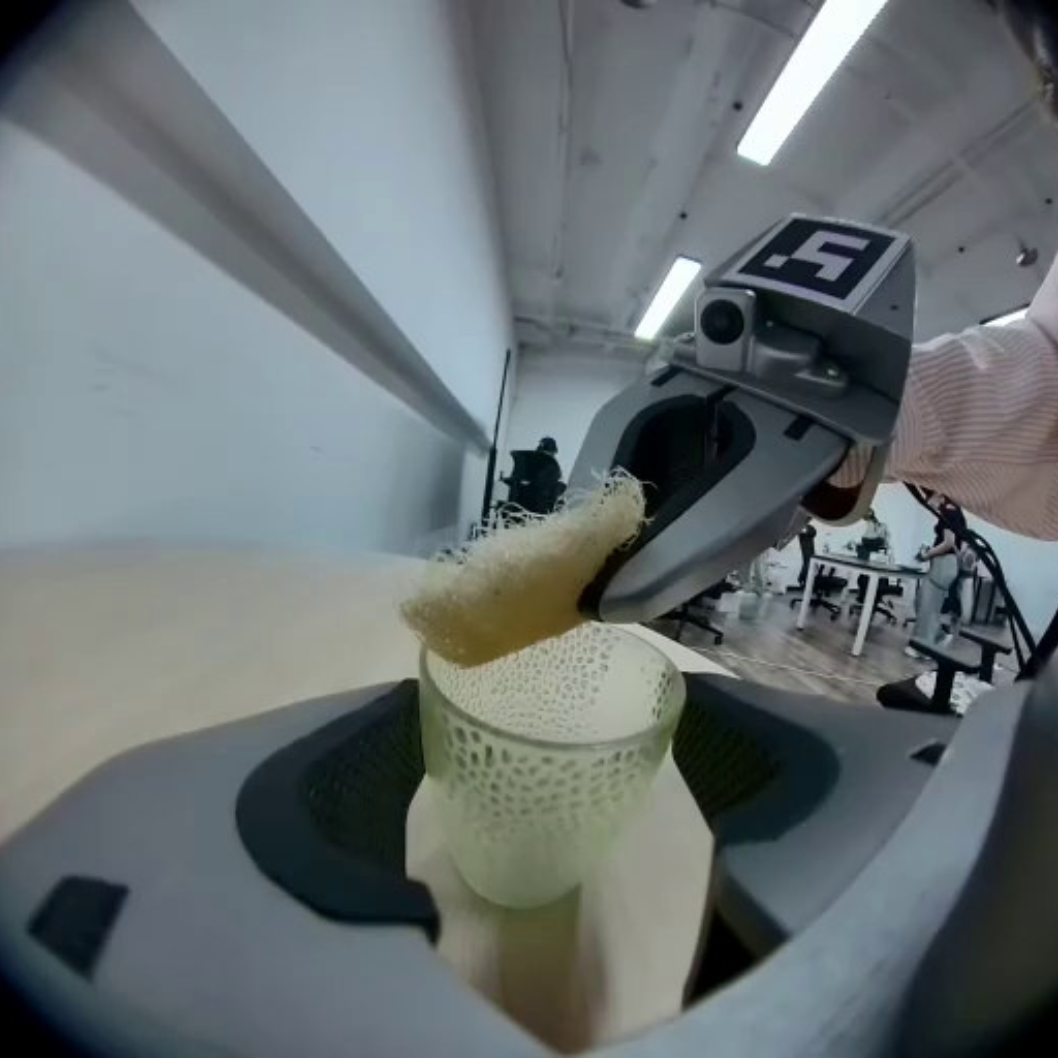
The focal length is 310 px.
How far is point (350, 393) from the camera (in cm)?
96.5
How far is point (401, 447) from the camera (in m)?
1.466
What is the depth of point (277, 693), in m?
0.144
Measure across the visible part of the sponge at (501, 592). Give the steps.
Real span ~ 6.3 cm
Endpoints: (414, 630), (627, 540)
Span in the image = sqrt((627 - 414)**2 + (630 - 540)**2) = 231 px
